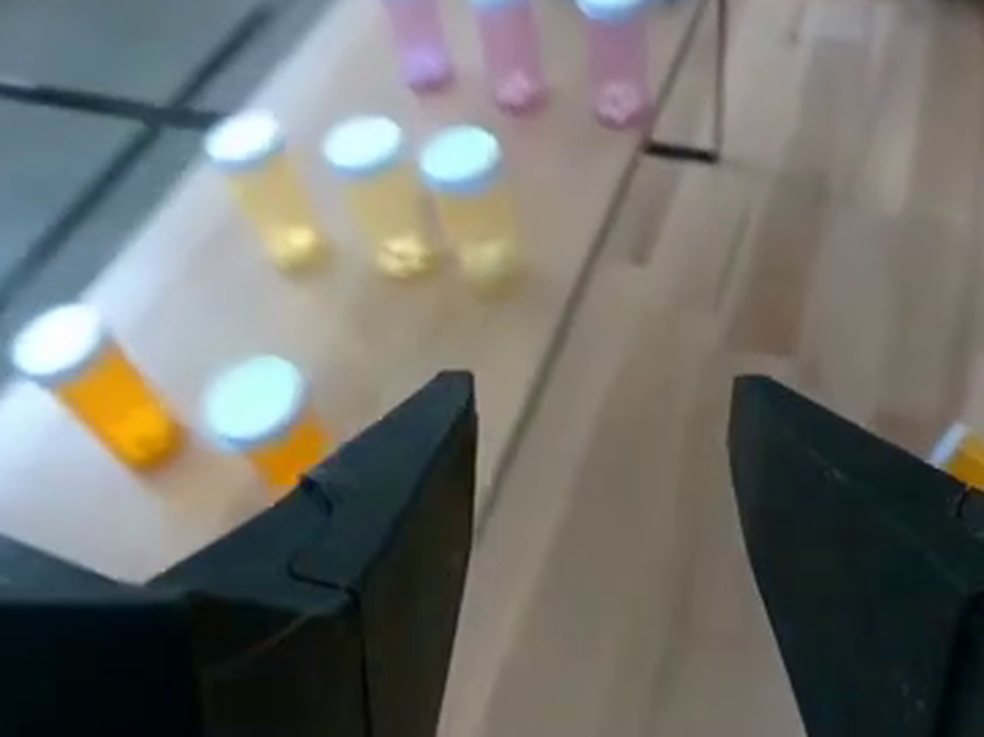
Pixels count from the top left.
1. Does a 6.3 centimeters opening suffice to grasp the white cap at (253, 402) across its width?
yep
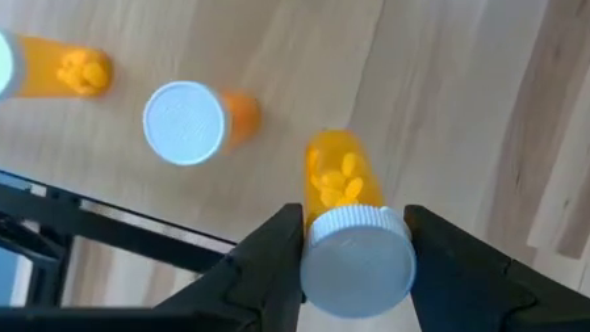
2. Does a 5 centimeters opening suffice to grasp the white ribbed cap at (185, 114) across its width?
yep
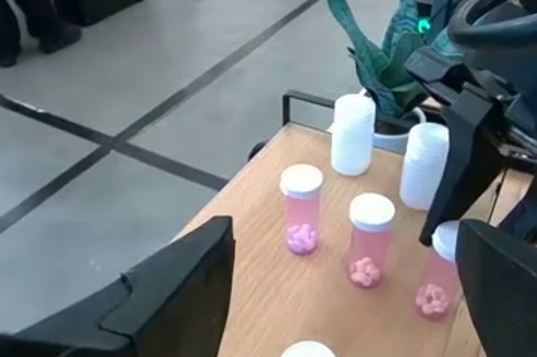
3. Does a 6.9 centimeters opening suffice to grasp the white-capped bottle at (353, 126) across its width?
yep
